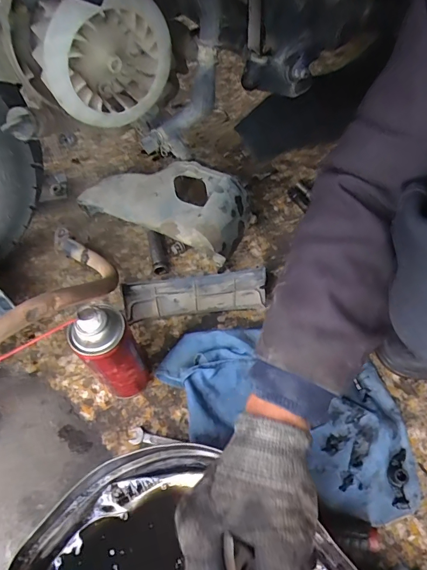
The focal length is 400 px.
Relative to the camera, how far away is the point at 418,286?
203mm

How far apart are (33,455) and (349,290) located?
423mm

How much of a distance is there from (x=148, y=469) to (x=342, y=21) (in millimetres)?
568

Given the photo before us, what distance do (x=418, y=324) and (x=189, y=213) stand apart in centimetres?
41.7

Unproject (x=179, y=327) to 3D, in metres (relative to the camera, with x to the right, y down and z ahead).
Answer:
(-0.048, 0.061, 0.565)

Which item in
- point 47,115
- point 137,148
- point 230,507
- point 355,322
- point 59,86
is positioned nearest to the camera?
point 230,507

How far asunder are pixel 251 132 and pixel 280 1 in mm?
324

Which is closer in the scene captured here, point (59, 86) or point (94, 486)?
point (59, 86)

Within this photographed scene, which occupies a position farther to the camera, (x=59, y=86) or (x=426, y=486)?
(x=426, y=486)

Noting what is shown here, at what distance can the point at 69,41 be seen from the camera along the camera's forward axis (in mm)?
358

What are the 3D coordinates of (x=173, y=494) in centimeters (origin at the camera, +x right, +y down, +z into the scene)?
(-4.3, 22.6, 42.4)

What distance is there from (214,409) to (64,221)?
1.386 feet

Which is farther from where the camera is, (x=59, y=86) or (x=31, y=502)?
(x=31, y=502)

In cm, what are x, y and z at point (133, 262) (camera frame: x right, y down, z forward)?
(-12.7, -3.6, 63.0)

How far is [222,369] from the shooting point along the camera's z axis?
0.507m

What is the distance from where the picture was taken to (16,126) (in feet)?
1.259

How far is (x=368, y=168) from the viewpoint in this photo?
0.881 ft

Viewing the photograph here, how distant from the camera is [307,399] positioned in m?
0.256

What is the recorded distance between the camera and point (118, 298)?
1.937 ft

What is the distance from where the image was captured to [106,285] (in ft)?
1.713

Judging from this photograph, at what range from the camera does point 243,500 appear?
22.2cm

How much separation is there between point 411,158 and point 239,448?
0.213 metres

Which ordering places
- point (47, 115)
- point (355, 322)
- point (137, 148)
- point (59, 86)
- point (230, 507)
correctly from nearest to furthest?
point (230, 507), point (355, 322), point (59, 86), point (47, 115), point (137, 148)
